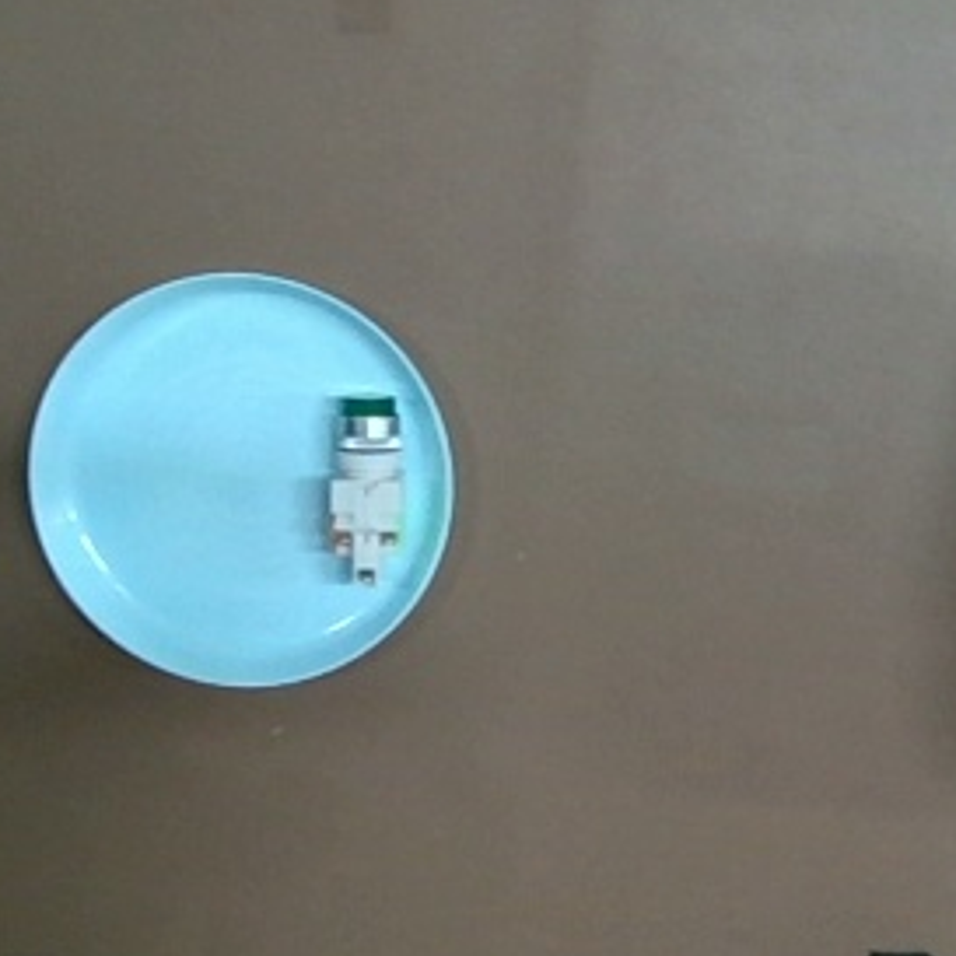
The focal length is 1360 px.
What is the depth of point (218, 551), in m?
0.614
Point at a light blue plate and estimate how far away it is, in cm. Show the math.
Pixel: (183, 428)
Opposite edges: (29, 479), (453, 479)
Span in the image = 453 - 29 = 424 px
Physical span: about 18.7 cm
Depth = focal length * physical span / span in the image = 1360 * 18.7 / 424 = 60.0 cm
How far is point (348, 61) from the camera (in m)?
0.583
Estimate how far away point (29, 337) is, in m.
0.600
